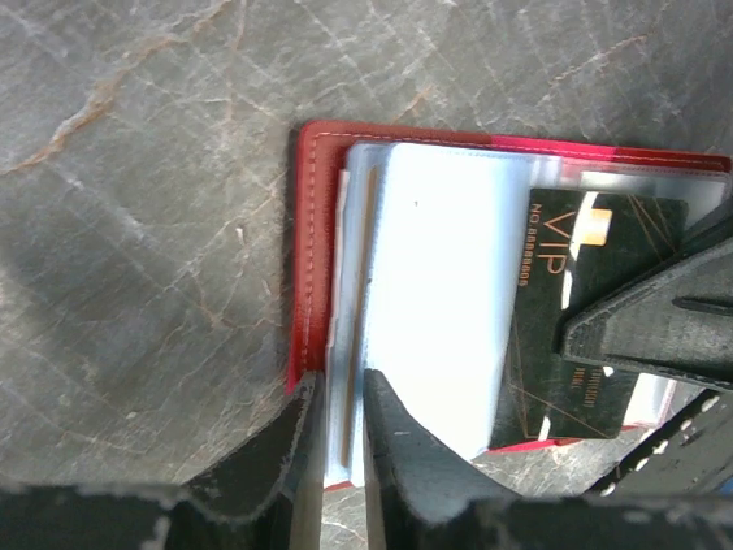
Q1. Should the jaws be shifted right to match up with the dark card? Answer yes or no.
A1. yes

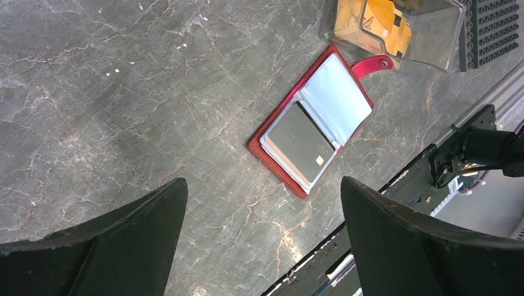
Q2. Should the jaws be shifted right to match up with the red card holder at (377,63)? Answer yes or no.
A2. yes

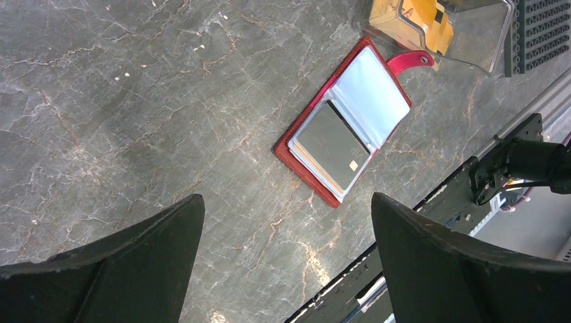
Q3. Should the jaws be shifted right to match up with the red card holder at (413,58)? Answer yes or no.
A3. yes

